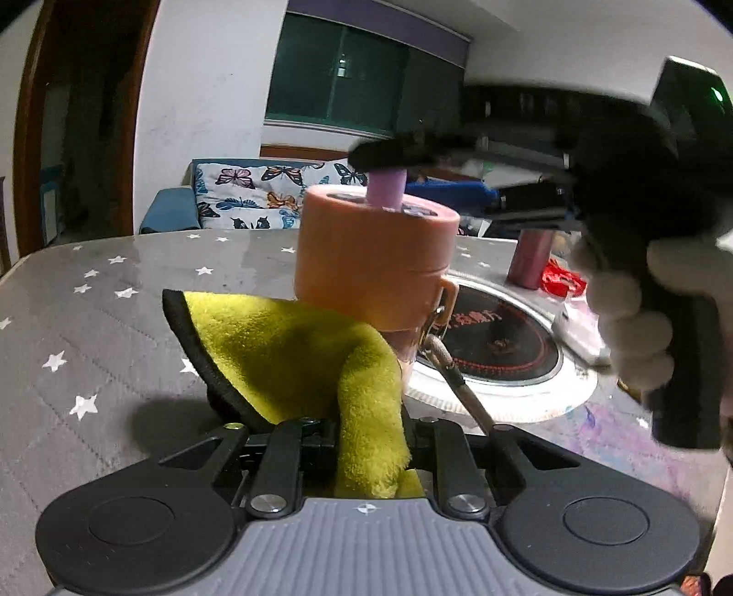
Looking at the yellow-green cloth at (284, 357) and the round induction cooktop at (499, 348), the camera sits closer to the yellow-green cloth.
Looking at the pink cup at (531, 261) and the purple spout at (387, 188), the camera sits closer to the purple spout.
Looking at the surface at (624, 425) and the pink container at (375, 256), the camera sits closer to the pink container at (375, 256).
Looking at the surface at (275, 446) and the grey star-patterned table at (91, 321), the camera sits closer to the surface at (275, 446).
Looking at the surface at (137, 315) and the surface at (620, 213), the camera sits closer to the surface at (620, 213).
Looking at the surface at (490, 137) and the surface at (622, 394), the camera sits closer to the surface at (490, 137).
In camera coordinates, the surface at (536, 236) has a depth of 0.490 meters.
Measured point to point, the pink cup at (531, 261) and the surface at (536, 236) are 0.043 meters apart.
